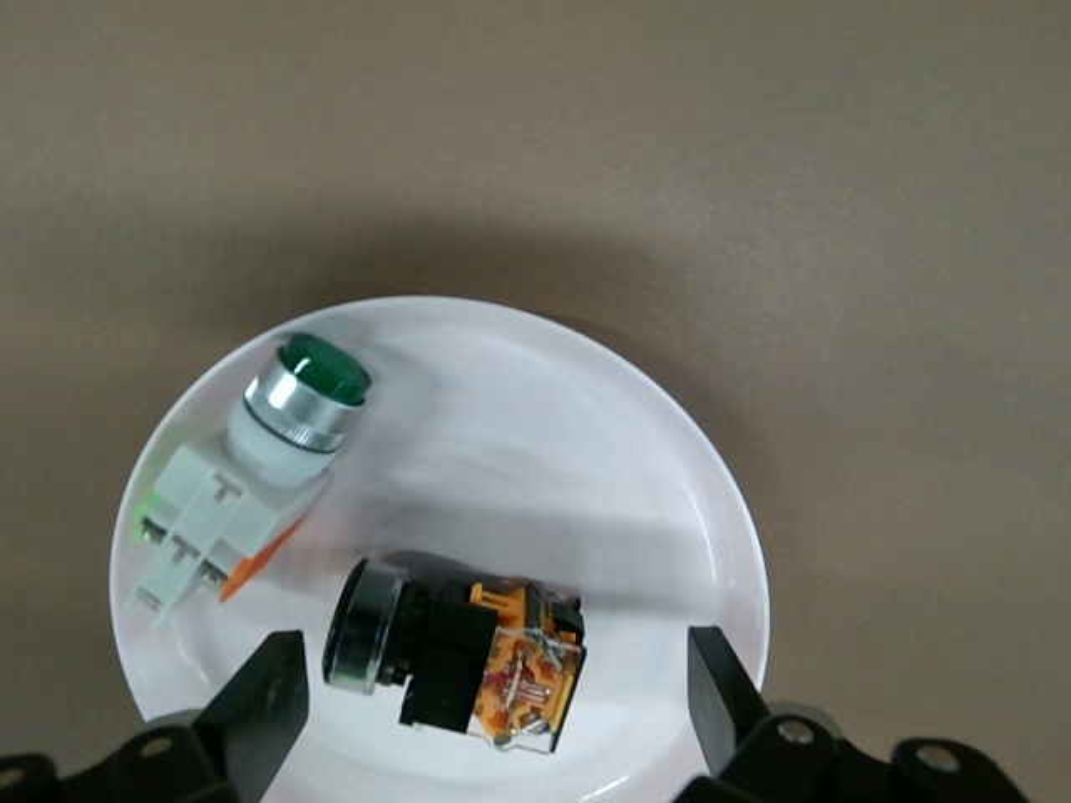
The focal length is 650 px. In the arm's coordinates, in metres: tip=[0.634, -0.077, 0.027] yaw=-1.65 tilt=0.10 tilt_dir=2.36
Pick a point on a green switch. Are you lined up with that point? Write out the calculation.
Green switch: at (251, 485)
Going straight down, the gripper lands at: (501, 616)
Gap right in the picture ≈ -0.058 m
Gap up in the picture ≈ 0.041 m
Picture right, in the arm's axes = (cos(yaw), sin(yaw)) = (cos(-1.65), sin(-1.65)) = (-0.079, -0.997)
Picture up, in the arm's axes = (-sin(yaw), cos(yaw)) = (0.997, -0.079)
Move = gap right × picture right + gap up × picture up = -0.058 × (-0.079, -0.997) + 0.041 × (0.997, -0.079) = (0.045, 0.055) m
Goal = tip + move = (0.634, -0.077) + (0.045, 0.055) = (0.679, -0.022) m
Distance to move = √(0.045² + 0.055²) = 0.071 m
Lined up (within 0.02 m)? 0.071 ≥ 0.02, so no
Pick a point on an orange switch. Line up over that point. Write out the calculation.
Orange switch: at (450, 656)
Going straight down, the gripper lands at: (501, 616)
Gap right in the picture ≈ -0.012 m
Gap up in the picture ≈ -0.007 m
Picture right, in the arm's axes = (cos(yaw), sin(yaw)) = (cos(-1.65), sin(-1.65)) = (-0.079, -0.997)
Picture up, in the arm's axes = (-sin(yaw), cos(yaw)) = (0.997, -0.079)
Move = gap right × picture right + gap up × picture up = -0.012 × (-0.079, -0.997) + (-0.007) × (0.997, -0.079) = (-0.006, 0.013) m
Goal = tip + move = (0.634, -0.077) + (-0.006, 0.013) = (0.628, -0.064) m
Distance to move = √((-0.006)² + 0.013²) = 0.014 m
Lined up before the move (within 0.02 m)? 0.014 < 0.02, so yes
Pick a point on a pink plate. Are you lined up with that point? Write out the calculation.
Pink plate: at (671, 485)
Going straight down, the gripper lands at: (501, 616)
Gap right in the picture ≈ 0.048 m
Gap up in the picture ≈ 0.032 m
Picture right, in the arm's axes = (cos(yaw), sin(yaw)) = (cos(-1.65), sin(-1.65)) = (-0.079, -0.997)
Picture up, in the arm's axes = (-sin(yaw), cos(yaw)) = (0.997, -0.079)
Move = gap right × picture right + gap up × picture up = 0.048 × (-0.079, -0.997) + 0.032 × (0.997, -0.079) = (0.028, -0.050) m
Goal = tip + move = (0.634, -0.077) + (0.028, -0.050) = (0.662, -0.127) m
Distance to move = √(0.028² + (-0.050)²) = 0.057 m
Lined up (within 0.02 m)? 0.057 ≥ 0.02, so no
